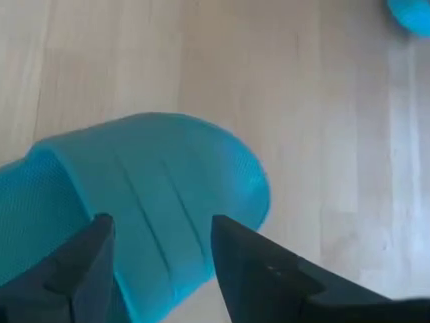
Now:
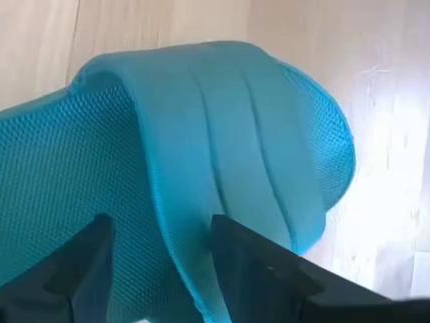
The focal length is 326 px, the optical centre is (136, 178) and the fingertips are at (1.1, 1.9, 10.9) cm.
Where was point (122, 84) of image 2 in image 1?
[59, 160]
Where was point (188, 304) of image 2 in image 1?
[122, 314]
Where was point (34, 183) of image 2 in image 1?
[3, 229]
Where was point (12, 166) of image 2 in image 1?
out of view
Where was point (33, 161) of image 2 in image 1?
[2, 215]
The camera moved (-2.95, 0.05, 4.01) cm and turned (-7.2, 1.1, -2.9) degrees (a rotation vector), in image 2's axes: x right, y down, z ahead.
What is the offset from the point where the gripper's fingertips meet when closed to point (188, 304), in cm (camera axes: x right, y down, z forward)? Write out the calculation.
Match in image 1: (122, 314)
Lens distortion: small
Without the rotation = (122, 314) rotated by (7.2, -1.1, 2.9) degrees = (111, 267)
Shift in x = 111 - 188 = -77 px
Pixels from centre = 111 - 136 = -25 px
Depth = (focal length * move right - pixels from centre * move ahead) / shift = (326 * (-2.95) - (-25) * 4.01) / (-77) = (-961.7 - (-100.25)) / (-77) = -861.45 / (-77) = 11.2 cm
Right of the camera = (x - centre x) * depth / focal length = (188 - 136) * 11.2 / 326 = 1.8 cm
Down from the camera = (y - centre y) * depth / focal length = (304 - 178) * 11.2 / 326 = 4.3 cm
From the fingertips = (right, down, depth) - fingertips = (1.8, 4.3, 11.2) - (1.1, 1.9, 10.9) = (0.7, 2.4, 0.3) cm
If I closed now, would that point be between the fingertips? no
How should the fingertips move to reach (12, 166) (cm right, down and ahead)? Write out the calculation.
Match in image 1: out of view, so can't triangulate
Depth ~ 11.5 cm
Right of the camera = (x - centre x) * depth / focal length = (12 - 136) * 11.5 / 326 = -4.4 cm
Down from the camera = (y - centre y) * depth / focal length = (166 - 178) * 11.5 / 326 = -0.4 cm
From the fingertips = (right, down, depth) - fingertips = (-4.4, -0.4, 11.5) - (1.1, 1.9, 10.9) = (-5.5, -2.3, 0.6) cm
If I closed now, would that point be between the fingertips? no
